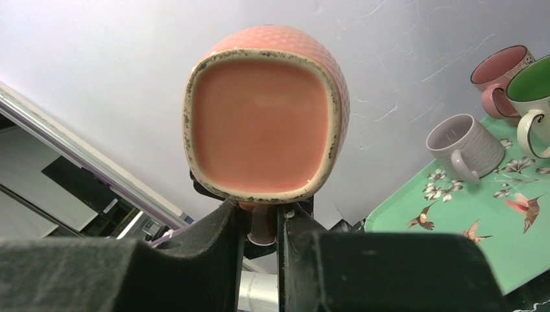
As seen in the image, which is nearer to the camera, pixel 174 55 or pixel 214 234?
pixel 214 234

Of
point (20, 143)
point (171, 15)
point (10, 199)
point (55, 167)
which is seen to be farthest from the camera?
point (20, 143)

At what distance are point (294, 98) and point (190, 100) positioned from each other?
33mm

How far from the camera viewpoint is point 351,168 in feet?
2.279

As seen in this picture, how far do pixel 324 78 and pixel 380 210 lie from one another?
622 mm

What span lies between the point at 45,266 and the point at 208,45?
2.088ft

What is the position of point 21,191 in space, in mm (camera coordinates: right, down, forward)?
(-2461, 313, 2689)

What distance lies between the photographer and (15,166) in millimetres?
2760

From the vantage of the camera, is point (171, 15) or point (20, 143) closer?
point (171, 15)

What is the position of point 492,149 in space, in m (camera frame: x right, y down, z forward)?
(0.376, -0.017, 0.482)

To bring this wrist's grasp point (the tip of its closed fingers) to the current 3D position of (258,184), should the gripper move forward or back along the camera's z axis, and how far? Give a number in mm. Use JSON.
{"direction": "back", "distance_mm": 51}

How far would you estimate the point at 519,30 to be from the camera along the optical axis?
575 millimetres

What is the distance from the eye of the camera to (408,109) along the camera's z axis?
0.639m

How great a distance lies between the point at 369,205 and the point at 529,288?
39.5 centimetres

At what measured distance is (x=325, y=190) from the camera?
719 millimetres

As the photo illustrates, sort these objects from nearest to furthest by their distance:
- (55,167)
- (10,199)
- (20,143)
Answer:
(55,167)
(10,199)
(20,143)

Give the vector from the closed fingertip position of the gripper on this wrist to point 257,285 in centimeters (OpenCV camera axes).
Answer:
(-2.2, 18.5, 30.0)

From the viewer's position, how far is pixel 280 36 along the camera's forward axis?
3.66 inches

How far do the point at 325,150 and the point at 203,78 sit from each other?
0.145 feet

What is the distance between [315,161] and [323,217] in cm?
68.5

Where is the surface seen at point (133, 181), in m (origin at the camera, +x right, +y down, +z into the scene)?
(-0.368, 0.059, 0.723)

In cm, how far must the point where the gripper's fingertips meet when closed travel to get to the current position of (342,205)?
62.1

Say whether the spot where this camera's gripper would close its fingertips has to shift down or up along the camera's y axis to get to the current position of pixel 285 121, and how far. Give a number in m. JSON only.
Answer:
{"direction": "up", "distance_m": 0.029}

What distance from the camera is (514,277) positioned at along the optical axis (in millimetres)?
361

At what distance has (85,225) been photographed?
112.11 inches

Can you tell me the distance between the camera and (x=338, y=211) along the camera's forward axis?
74.2 centimetres

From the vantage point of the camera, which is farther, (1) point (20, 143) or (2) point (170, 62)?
(1) point (20, 143)
